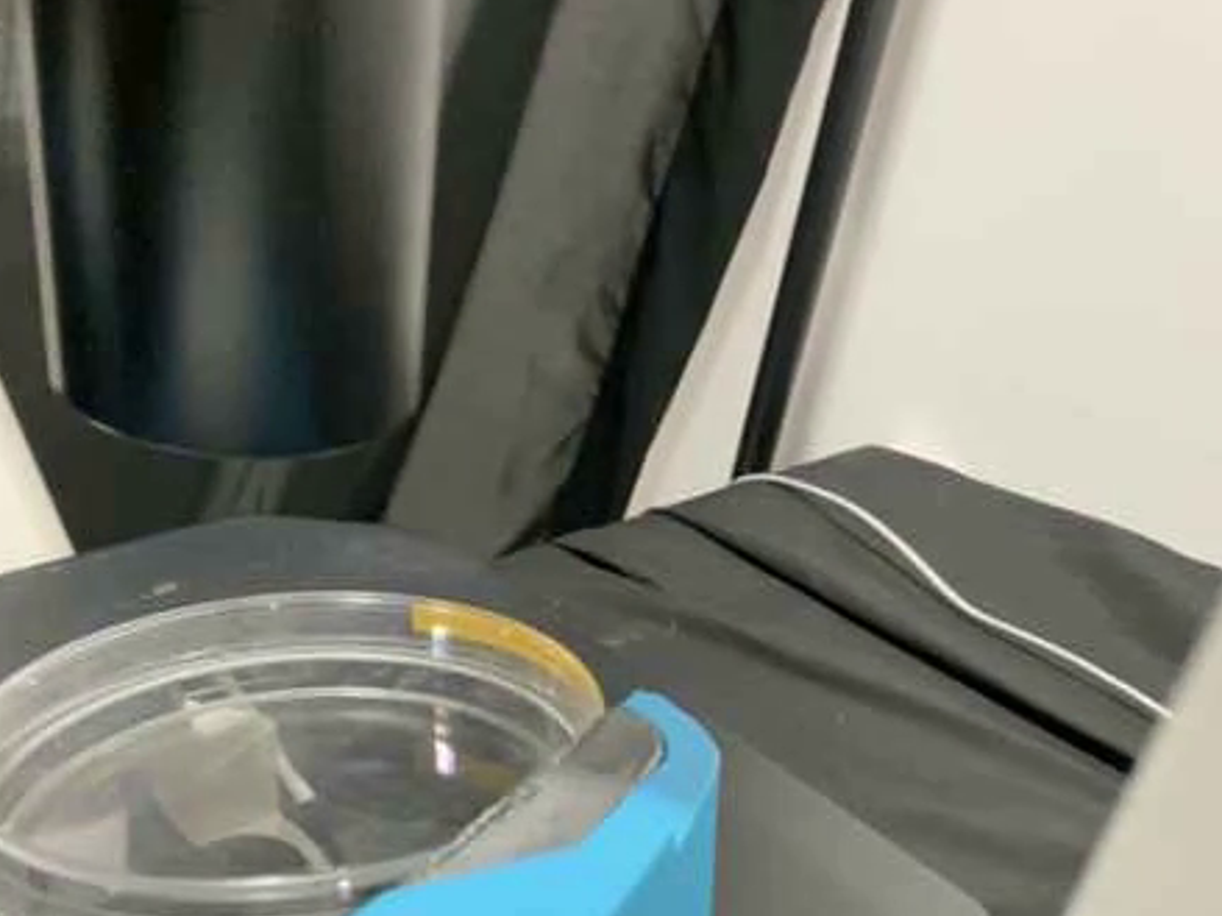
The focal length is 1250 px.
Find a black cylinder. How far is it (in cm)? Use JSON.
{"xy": [237, 101], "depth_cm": 12.7}
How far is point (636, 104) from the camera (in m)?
0.93
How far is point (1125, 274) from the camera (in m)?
0.79
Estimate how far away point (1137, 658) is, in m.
0.70
